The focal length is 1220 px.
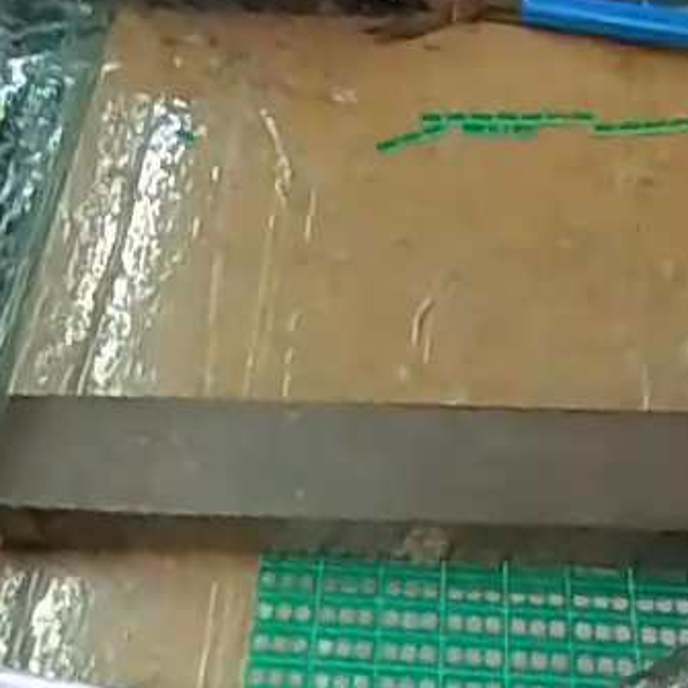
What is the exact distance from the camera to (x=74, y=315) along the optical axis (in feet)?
0.997

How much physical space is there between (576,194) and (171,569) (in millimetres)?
142

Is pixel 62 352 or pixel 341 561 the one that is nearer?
pixel 341 561

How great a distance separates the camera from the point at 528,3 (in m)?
0.352

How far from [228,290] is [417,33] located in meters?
0.104

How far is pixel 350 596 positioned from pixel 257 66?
163mm

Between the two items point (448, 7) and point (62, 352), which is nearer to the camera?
point (62, 352)

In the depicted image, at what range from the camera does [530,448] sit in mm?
261

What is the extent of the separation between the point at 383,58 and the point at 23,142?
0.346 feet

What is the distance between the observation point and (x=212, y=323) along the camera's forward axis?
302 mm

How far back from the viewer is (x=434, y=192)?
1.053ft

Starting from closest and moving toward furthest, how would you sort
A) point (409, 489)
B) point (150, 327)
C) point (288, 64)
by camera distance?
point (409, 489)
point (150, 327)
point (288, 64)

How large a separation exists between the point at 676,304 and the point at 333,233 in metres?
0.088

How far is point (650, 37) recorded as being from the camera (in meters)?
0.345

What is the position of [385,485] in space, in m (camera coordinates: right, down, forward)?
(0.009, 0.029, 0.257)

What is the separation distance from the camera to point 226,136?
0.333 m

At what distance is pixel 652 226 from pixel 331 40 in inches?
4.36

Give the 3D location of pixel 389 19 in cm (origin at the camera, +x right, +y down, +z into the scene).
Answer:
(1.3, -9.6, 35.6)

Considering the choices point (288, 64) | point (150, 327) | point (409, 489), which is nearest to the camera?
point (409, 489)

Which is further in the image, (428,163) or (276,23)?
(276,23)

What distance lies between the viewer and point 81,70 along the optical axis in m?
0.353

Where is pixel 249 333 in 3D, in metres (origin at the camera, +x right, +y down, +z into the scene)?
(-0.023, -0.003, 0.300)

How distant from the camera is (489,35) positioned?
1.157 feet
